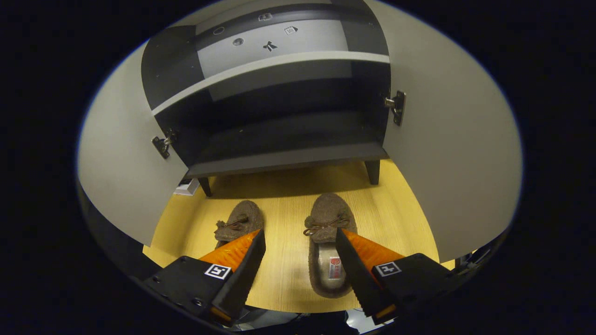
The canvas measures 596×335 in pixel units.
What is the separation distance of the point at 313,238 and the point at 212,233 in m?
0.258

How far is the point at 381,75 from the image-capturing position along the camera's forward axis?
0.184 metres

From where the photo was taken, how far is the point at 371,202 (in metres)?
0.310

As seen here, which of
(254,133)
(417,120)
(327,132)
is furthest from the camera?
(254,133)

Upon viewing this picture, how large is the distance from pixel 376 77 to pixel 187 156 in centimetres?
48.7

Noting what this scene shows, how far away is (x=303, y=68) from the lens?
400 mm

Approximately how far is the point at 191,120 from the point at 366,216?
53.8 cm

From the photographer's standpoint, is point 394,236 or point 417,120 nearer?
point 417,120

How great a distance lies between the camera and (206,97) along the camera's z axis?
40.8 centimetres

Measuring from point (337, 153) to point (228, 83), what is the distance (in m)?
0.498

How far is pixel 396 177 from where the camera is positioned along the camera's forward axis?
0.351m

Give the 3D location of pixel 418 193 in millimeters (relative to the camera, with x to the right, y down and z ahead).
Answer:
(170, 37, 156)

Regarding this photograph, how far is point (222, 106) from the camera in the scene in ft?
1.573

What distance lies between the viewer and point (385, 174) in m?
0.369

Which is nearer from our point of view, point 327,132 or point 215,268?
point 215,268

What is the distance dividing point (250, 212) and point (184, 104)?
0.379 m

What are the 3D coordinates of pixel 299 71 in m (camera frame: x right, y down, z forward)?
(0.003, -0.391, 0.409)

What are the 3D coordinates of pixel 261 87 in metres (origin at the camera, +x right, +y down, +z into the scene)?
(-0.131, -0.342, 0.445)

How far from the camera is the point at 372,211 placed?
291 millimetres

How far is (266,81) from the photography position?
430 millimetres

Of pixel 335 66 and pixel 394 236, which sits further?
pixel 335 66

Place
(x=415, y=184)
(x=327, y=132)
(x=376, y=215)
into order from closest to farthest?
(x=415, y=184) → (x=376, y=215) → (x=327, y=132)

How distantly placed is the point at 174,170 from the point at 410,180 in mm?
462
